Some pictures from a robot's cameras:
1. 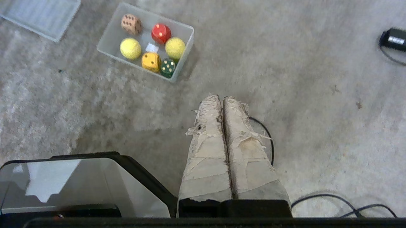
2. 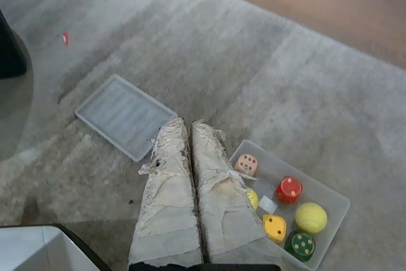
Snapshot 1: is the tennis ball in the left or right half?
left
